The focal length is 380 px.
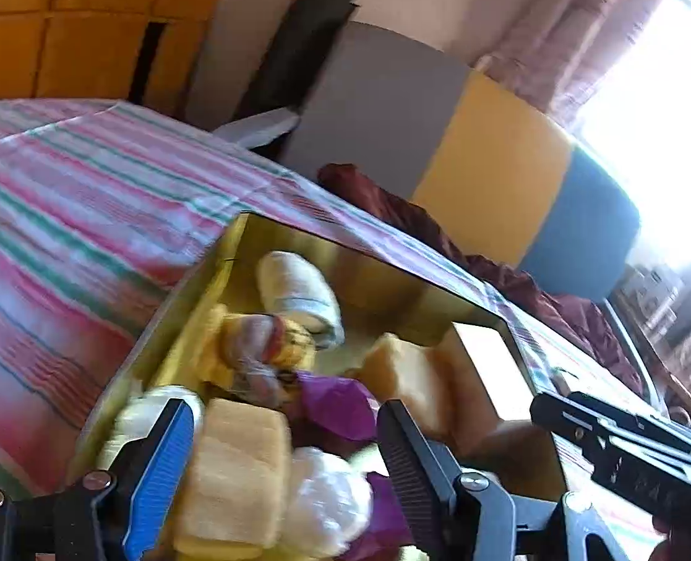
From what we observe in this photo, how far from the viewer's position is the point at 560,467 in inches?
8.37

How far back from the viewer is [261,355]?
0.644 feet

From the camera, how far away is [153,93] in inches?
38.28

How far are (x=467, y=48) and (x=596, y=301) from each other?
917 millimetres

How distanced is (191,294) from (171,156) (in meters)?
0.308

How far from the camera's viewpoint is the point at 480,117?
0.947m

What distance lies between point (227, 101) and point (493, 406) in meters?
1.348

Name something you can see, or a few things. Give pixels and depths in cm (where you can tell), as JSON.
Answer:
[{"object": "gold tin tray", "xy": [230, 255]}, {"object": "tan sponge", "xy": [237, 479], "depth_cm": 11.9}, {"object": "purple packet", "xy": [335, 404], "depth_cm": 20.0}]

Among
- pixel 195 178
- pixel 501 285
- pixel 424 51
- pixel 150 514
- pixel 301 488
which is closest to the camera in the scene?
pixel 150 514

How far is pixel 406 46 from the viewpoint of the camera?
920mm

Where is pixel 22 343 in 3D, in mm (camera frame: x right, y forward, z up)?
(-193, 166, -36)

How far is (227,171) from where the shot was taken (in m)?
0.473

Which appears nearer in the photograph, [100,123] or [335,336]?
[335,336]

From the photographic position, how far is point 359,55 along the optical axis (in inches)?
36.65

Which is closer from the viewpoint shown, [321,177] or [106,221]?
[106,221]

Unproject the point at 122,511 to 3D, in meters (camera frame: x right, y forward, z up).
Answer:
(-0.044, 0.057, -0.047)

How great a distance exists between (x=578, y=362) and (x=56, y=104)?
3.166ft

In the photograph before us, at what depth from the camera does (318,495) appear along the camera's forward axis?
0.143 metres
